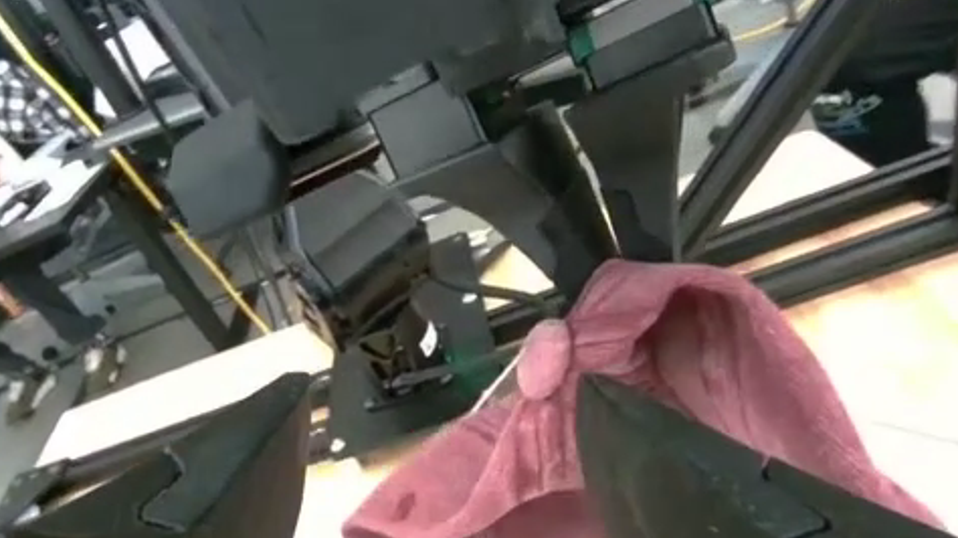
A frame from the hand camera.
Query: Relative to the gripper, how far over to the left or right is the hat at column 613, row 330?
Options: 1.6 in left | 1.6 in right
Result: 1.6 in right
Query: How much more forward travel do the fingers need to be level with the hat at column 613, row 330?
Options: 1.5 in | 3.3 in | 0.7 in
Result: 1.5 in
